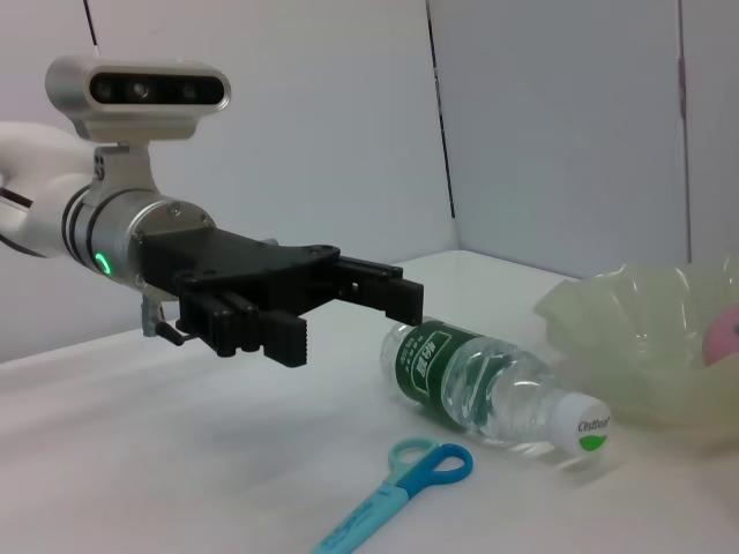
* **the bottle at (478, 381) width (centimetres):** 5.8
